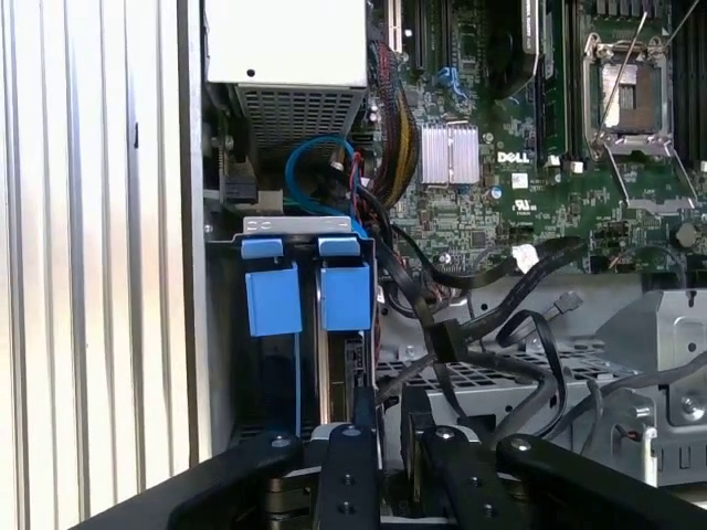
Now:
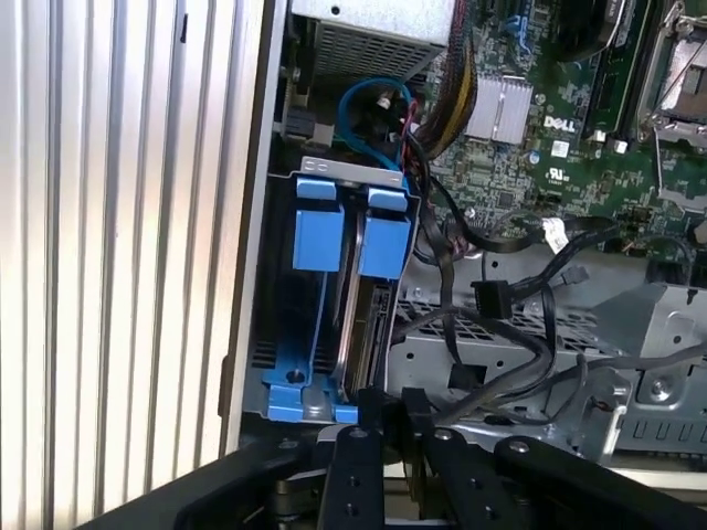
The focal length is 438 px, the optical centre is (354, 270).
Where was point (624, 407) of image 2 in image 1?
[654, 430]
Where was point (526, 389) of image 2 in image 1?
[543, 431]
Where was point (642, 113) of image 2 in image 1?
[589, 134]
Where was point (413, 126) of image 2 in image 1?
[364, 180]
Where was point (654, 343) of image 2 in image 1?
[669, 356]
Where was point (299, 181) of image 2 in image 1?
[244, 243]
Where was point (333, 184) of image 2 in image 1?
[279, 241]
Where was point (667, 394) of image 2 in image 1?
[702, 411]
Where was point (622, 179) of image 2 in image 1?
[589, 198]
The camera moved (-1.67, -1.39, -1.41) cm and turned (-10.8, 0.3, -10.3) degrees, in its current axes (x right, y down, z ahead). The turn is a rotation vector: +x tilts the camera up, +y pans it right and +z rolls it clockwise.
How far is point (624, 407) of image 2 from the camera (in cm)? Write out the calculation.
Match in image 1: (654, 430)
Lens distortion: small
Without the rotation = (654, 430) rotated by (10.8, -0.3, 10.3) degrees = (609, 388)
Parallax in y = 388 - 407 = -19 px
Pixels from centre = 388 - 270 = 118 px
Depth = (focal length * move down - pixels from centre * move ahead) / parallax = (438 * (-1.39) - 118 * (-1.41)) / (-19) = (-608.82 - (-166.38)) / (-19) = -442.44 / (-19) = 23.3 cm
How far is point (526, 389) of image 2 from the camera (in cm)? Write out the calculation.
Match in image 1: (543, 431)
Lens distortion: small
Without the rotation = (543, 431) rotated by (10.8, -0.3, 10.3) degrees = (507, 371)
Parallax in x = 507 - 526 = -19 px
Pixels from centre = 507 - 354 = 153 px
Depth = (focal length * move right - pixels from centre * move ahead) / parallax = (438 * (-1.67) - 153 * (-1.41)) / (-19) = (-731.46 - (-215.73)) / (-19) = -515.73 / (-19) = 27.1 cm
